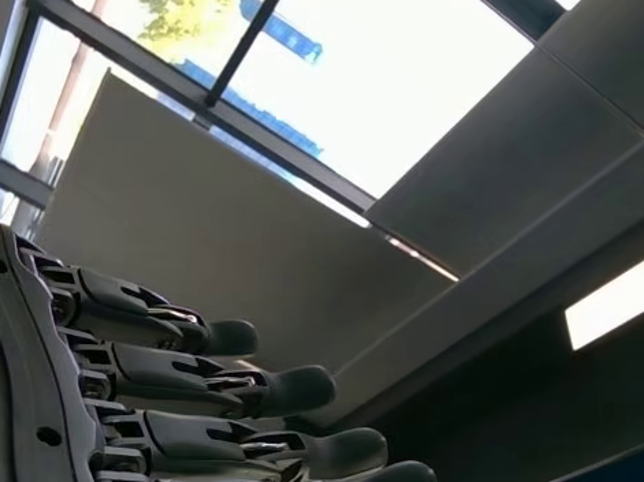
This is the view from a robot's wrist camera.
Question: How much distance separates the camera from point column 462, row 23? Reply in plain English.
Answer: By my estimate, point column 462, row 23 is 2.77 m from the camera.

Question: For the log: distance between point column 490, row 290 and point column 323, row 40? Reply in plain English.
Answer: Taking depth into account, point column 490, row 290 and point column 323, row 40 are 1.66 m apart.

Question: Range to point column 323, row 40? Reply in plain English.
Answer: The range from the camera to point column 323, row 40 is 2.86 m.

